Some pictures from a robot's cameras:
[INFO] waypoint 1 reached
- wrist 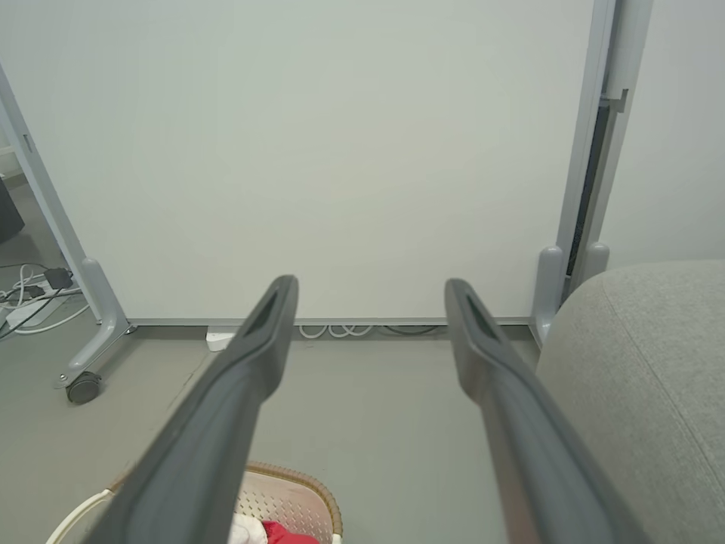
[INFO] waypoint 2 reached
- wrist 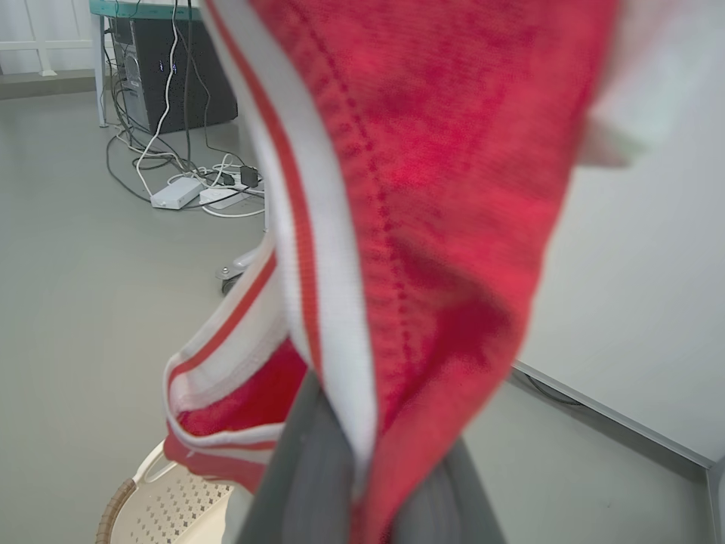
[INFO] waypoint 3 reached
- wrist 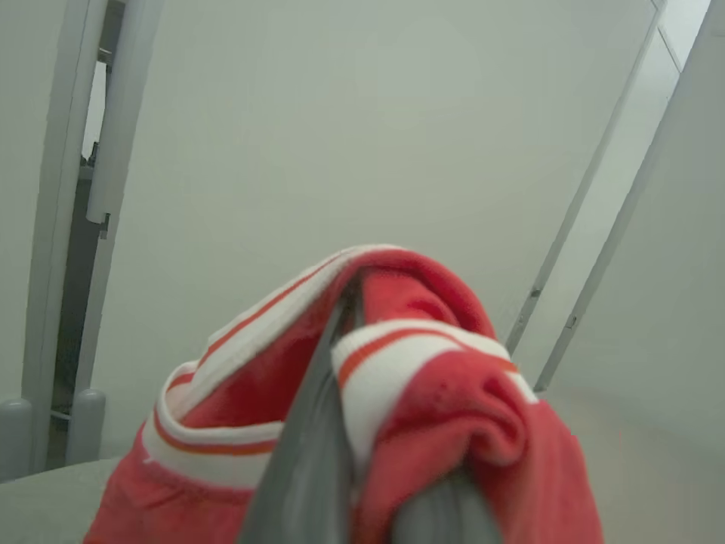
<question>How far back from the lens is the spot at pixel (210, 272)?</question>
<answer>About 553 mm from the camera.</answer>
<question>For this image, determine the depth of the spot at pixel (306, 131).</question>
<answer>Roughly 546 mm from the viewpoint.</answer>
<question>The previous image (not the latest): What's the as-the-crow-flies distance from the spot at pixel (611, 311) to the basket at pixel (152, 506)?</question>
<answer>The distance is about 652 mm.</answer>
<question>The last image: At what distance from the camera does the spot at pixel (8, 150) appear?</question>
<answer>Roughly 376 mm.</answer>
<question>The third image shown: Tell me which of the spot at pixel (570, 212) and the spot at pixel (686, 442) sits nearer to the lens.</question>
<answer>That would be the spot at pixel (686, 442).</answer>
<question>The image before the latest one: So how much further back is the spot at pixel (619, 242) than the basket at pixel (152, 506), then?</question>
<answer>Roughly 97 mm.</answer>
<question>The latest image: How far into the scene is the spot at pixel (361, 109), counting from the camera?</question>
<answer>Its depth is about 578 mm.</answer>
